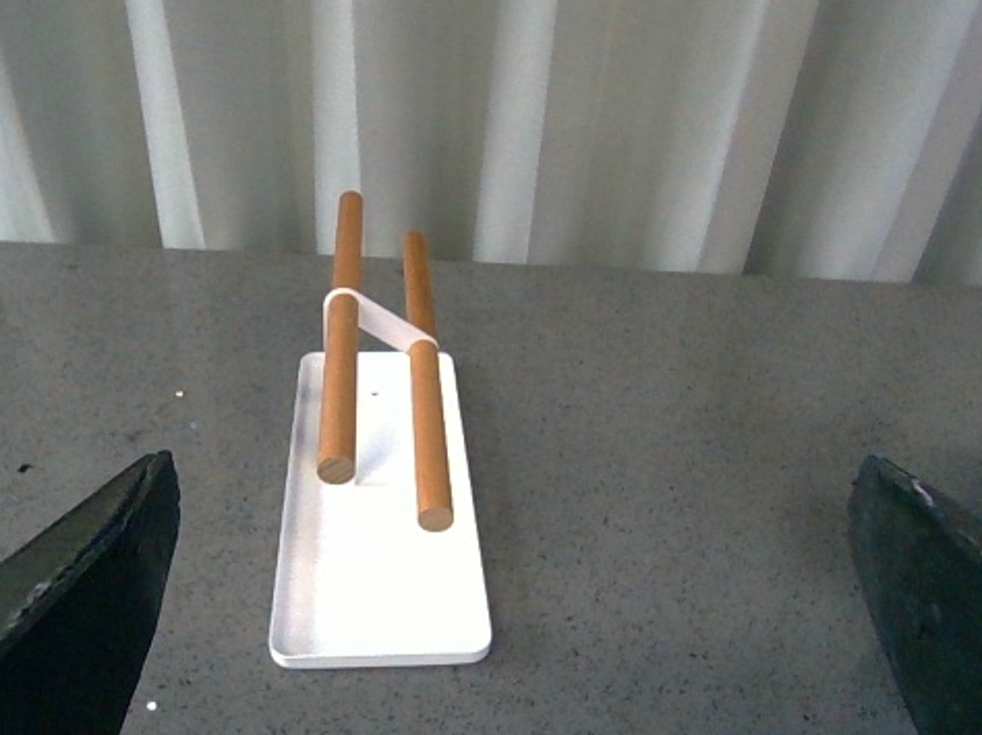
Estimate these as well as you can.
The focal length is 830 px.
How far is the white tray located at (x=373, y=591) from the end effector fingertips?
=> The gap is 35.1 centimetres.
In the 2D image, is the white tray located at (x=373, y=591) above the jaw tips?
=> No.
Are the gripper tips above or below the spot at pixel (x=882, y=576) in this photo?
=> The gripper tips appear above the spot at pixel (x=882, y=576) in the photo.
